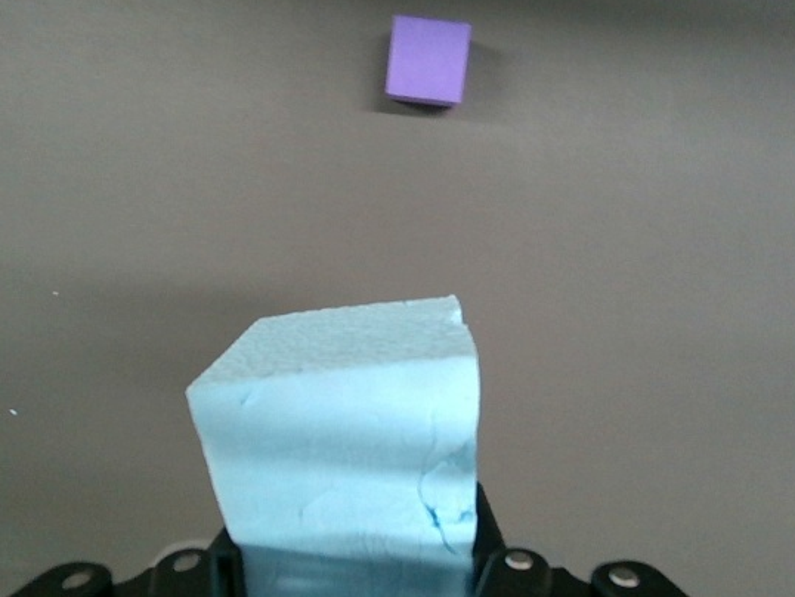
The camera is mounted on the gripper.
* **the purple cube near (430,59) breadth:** 0.06 m.
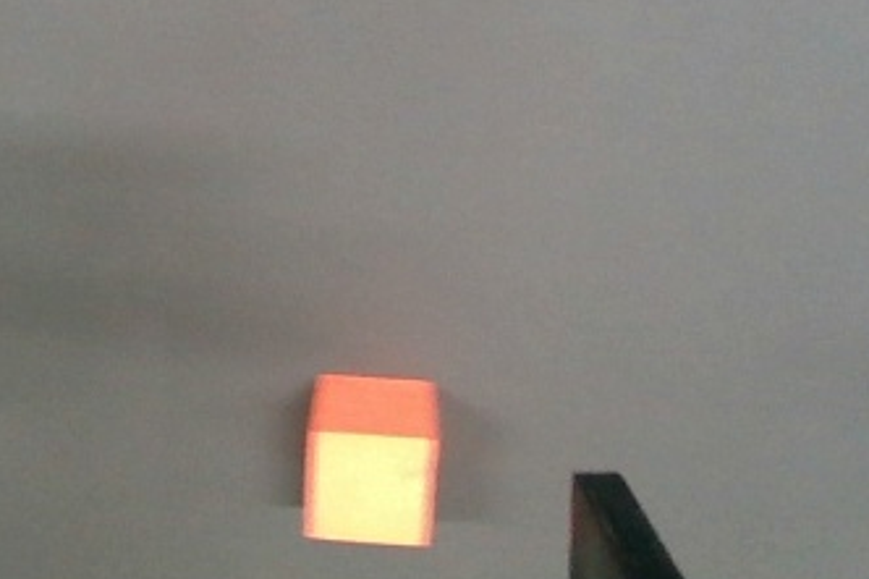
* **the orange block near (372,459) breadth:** 0.07 m.
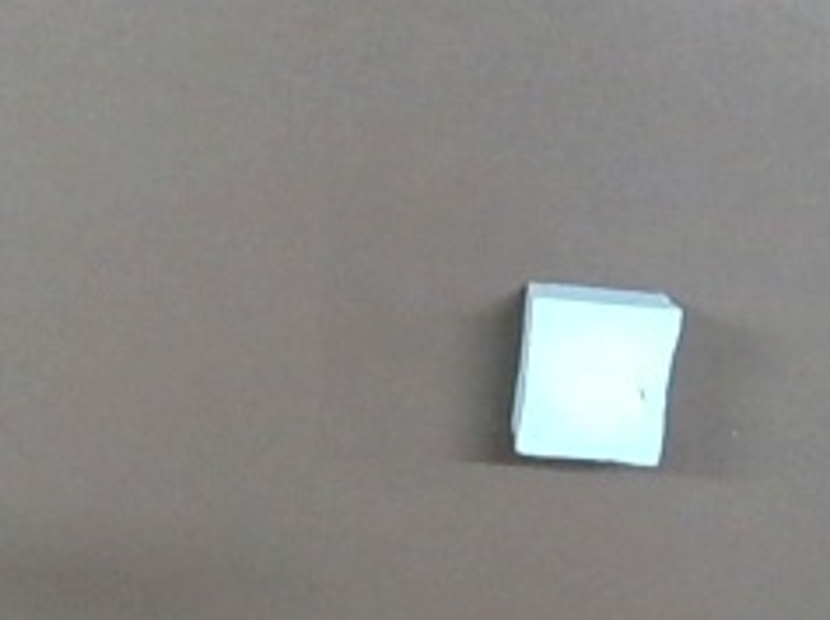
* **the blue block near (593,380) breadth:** 0.06 m.
